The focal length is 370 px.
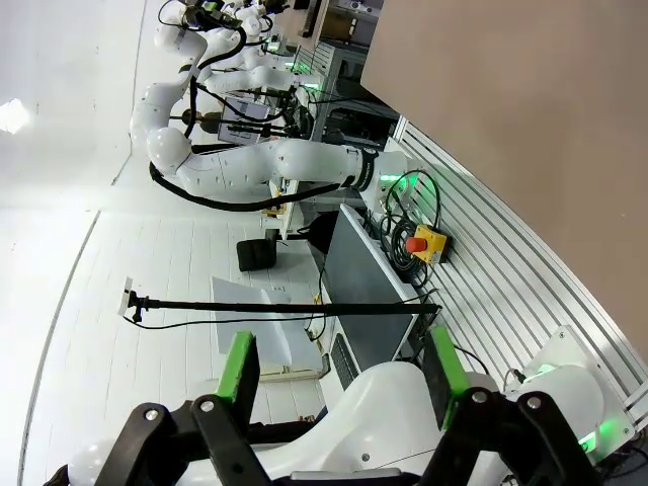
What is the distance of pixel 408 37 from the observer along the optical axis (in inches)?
31.64

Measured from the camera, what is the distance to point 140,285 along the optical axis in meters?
3.006

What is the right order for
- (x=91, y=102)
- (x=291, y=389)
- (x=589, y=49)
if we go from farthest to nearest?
(x=91, y=102) → (x=291, y=389) → (x=589, y=49)

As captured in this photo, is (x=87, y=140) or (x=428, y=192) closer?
(x=428, y=192)

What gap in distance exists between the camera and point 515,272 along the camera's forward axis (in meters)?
0.650

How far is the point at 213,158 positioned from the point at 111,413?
2.112 m

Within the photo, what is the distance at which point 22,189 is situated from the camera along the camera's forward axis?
11.400 ft

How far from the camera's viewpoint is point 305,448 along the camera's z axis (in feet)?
1.113

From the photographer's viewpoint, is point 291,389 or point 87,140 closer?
point 291,389

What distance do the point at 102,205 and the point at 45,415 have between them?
2.631 m

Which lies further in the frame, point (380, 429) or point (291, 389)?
point (291, 389)

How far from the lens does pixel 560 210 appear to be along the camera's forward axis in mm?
426

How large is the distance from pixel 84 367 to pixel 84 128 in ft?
12.819

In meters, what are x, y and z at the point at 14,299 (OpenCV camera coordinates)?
(-2.709, 0.449, 2.372)

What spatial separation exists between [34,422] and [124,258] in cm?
183.7

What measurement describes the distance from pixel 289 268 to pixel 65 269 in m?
2.171

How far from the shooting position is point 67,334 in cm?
234.3

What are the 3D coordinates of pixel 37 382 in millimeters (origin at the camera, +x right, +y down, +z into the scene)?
(-2061, 966, 1939)

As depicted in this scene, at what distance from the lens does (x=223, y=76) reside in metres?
1.826

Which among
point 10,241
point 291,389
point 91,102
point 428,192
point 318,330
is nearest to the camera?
point 428,192

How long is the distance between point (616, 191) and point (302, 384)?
7.626ft

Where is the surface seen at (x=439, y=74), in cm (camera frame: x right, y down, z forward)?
(24.2, -36.4, 69.0)

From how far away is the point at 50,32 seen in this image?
3.418 metres
